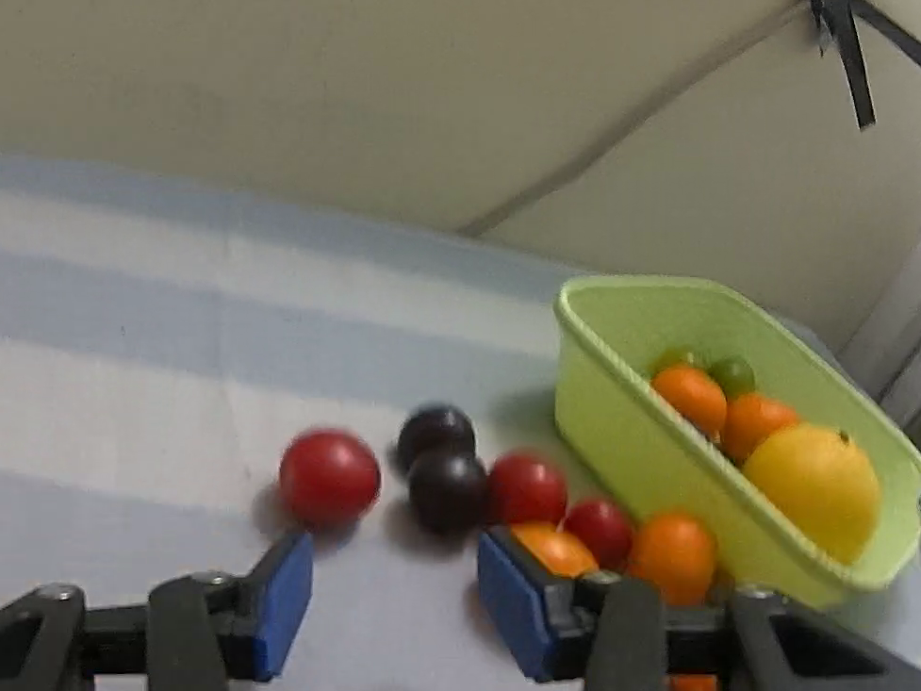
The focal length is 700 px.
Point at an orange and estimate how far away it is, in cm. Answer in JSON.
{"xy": [695, 395], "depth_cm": 29.8}
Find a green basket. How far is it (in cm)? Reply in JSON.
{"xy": [652, 459], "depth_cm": 24.2}
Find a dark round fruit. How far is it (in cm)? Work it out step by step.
Location: (448, 485)
Endpoints: (445, 449), (453, 535)
Apparent span = √((453 - 445)² + (535 - 449)²) = 86 px
Actual span ≈ 2.7 cm
Depth = focal length · actual span / apparent span = 700 · 2.7 / 86 = 22.0 cm
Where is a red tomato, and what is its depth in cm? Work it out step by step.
Location: (328, 472)
Endpoints: (278, 478), (380, 478)
Apparent span = 380 - 278 = 102 px
Actual span ≈ 3.0 cm
Depth = focal length · actual span / apparent span = 700 · 3.0 / 102 = 20.6 cm
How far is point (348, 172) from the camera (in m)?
0.413
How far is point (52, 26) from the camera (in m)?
0.317
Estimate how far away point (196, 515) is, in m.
0.198
